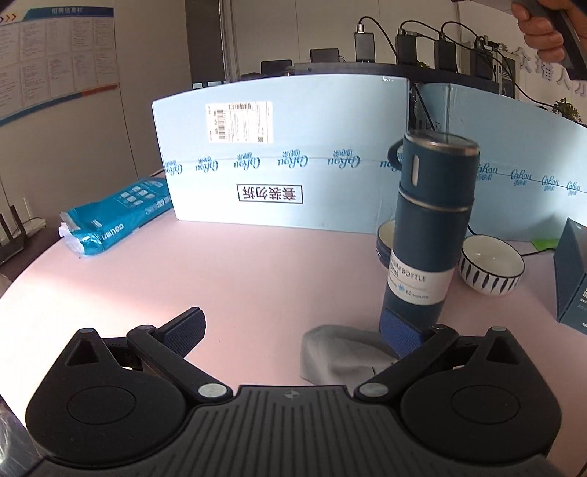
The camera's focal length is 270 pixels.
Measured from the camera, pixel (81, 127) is 134.5cm away.
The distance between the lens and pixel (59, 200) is 127.7cm.
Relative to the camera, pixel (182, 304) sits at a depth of 36.3cm.
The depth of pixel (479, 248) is 36.8cm.
